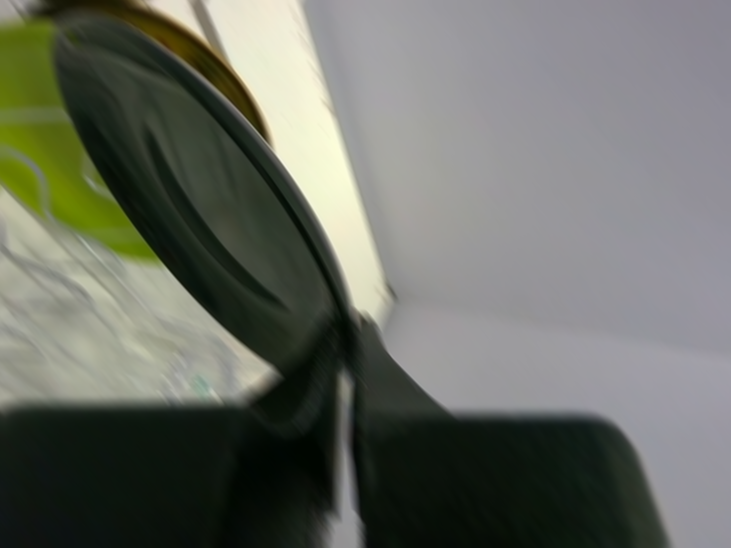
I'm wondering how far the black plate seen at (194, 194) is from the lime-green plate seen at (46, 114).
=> 13.0 cm
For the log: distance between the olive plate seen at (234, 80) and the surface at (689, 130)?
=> 49.5 cm
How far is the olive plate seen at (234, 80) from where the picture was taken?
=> 23.4 cm
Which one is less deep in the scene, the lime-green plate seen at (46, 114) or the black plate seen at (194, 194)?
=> The black plate
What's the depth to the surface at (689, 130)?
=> 48.6 cm
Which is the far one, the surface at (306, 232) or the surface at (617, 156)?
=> The surface at (617, 156)
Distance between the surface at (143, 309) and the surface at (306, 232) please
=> 29.9 cm
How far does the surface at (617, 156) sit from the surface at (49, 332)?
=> 60.1 cm
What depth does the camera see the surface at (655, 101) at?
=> 47.5 cm
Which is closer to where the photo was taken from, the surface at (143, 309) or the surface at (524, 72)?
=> The surface at (143, 309)
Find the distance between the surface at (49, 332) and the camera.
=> 29.9 cm
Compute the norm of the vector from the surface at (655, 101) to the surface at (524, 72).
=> 14.1 cm
